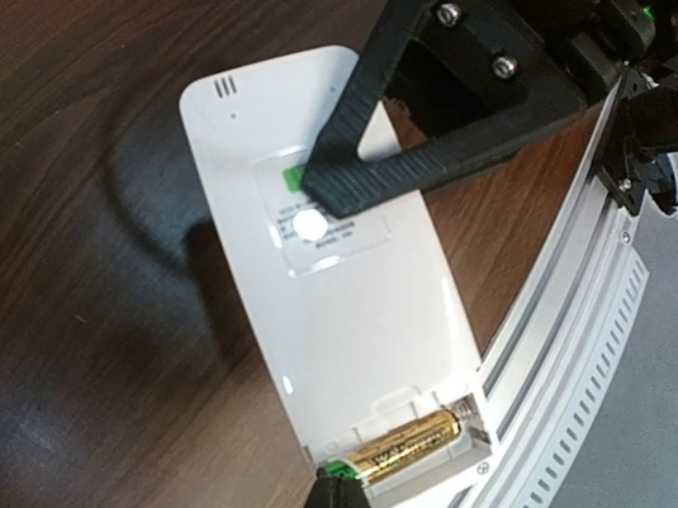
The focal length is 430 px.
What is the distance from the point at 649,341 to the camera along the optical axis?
31.9 centimetres

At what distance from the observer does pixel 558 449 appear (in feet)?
0.863

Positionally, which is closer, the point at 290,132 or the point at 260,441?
the point at 290,132

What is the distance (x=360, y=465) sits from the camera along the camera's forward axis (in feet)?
0.323

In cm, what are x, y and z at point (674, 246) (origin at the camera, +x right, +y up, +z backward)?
(35.8, 1.3, -35.8)

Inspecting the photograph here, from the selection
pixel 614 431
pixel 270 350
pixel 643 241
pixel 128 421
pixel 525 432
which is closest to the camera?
pixel 270 350

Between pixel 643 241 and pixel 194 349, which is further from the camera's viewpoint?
pixel 643 241

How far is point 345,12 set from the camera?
0.257 meters

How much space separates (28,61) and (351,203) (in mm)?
219

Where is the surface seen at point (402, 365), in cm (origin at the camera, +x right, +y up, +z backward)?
(1.7, -2.9, -10.8)

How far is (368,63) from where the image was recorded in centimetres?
10.4

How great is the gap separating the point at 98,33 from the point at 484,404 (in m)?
0.264

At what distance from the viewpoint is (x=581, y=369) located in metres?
0.281

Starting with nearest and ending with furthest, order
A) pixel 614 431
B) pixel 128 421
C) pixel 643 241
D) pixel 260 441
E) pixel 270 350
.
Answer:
pixel 270 350, pixel 128 421, pixel 260 441, pixel 614 431, pixel 643 241

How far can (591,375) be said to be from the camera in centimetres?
28.4

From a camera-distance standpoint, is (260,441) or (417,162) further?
(260,441)

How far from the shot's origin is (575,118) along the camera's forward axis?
10.4 centimetres

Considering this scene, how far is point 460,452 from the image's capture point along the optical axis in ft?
0.381

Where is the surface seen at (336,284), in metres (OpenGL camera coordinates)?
(-0.001, -0.008, -0.106)

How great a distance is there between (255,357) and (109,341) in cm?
7.3

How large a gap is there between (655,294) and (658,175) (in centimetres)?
12.7

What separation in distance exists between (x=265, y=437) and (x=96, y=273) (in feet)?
0.385

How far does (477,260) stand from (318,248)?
17.9 centimetres
